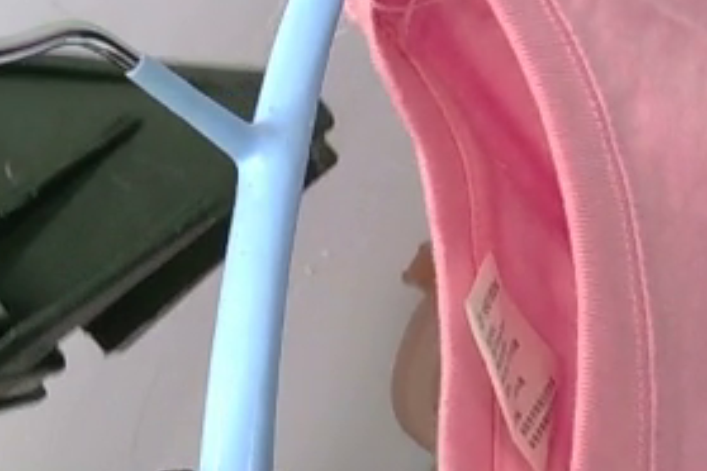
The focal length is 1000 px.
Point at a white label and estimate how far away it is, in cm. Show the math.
Pixel: (520, 365)
Opposite edges: (484, 263), (549, 442)
Size in the image = sqrt((549 - 484)^2 + (442 - 263)^2) = 190 px
True size: about 3.7 cm
Distance from the camera = focal length * true size / size in the image = 1000 * 3.7 / 190 = 19.5 cm
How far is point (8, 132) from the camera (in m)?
0.19
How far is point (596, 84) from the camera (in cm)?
18.2
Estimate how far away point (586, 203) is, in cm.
17.6
